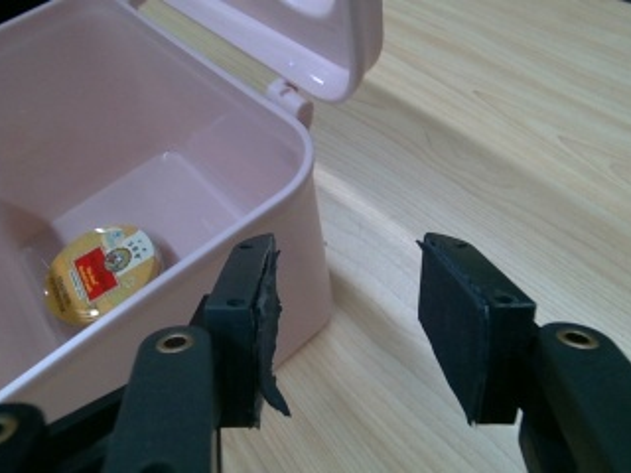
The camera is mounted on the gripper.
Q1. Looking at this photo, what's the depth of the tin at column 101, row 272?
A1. around 257 mm

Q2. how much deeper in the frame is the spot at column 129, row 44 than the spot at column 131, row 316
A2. around 134 mm

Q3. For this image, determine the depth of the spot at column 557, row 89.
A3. around 334 mm

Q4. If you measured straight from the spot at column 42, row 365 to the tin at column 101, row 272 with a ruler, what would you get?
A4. around 150 mm

